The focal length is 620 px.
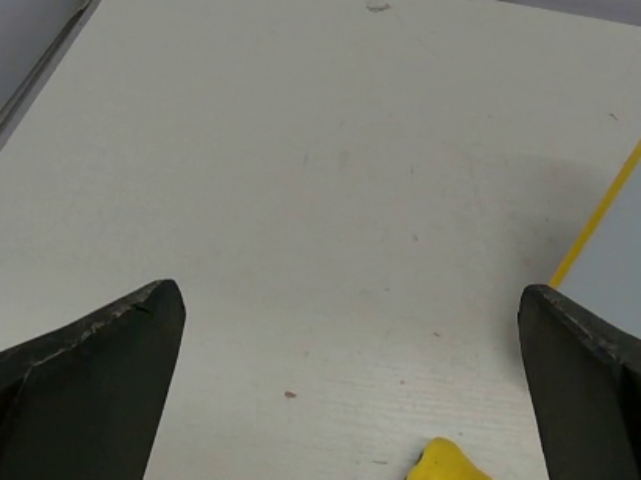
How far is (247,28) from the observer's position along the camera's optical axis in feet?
1.982

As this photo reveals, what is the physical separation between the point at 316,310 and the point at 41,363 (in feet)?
1.075

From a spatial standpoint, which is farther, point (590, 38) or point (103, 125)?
point (590, 38)

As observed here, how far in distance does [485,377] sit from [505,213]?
0.146 m

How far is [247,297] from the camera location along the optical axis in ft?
1.393

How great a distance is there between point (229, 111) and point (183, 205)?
0.352 feet

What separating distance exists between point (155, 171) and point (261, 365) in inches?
7.28

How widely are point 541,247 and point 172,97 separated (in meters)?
0.333

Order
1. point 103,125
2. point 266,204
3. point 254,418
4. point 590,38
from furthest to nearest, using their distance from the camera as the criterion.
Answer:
point 590,38
point 103,125
point 266,204
point 254,418

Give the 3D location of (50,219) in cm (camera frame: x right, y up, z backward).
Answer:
(-19.2, 1.5, -45.4)

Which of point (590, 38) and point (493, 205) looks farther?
point (590, 38)

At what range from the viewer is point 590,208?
19.36 inches

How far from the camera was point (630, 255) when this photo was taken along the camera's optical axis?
36.8cm

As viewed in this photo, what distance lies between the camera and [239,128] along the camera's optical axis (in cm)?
52.0

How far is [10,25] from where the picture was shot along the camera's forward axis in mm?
563

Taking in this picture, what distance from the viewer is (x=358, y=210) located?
47.6 centimetres

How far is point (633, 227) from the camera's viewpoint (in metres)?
0.369

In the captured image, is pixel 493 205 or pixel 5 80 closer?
pixel 493 205

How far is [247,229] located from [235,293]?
0.183 ft

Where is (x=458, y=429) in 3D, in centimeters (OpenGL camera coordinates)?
(8.6, -11.7, -37.6)

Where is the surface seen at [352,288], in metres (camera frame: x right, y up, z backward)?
(0.023, -0.034, -0.433)

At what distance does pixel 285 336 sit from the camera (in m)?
0.408

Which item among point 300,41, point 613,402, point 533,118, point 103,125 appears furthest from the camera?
point 300,41
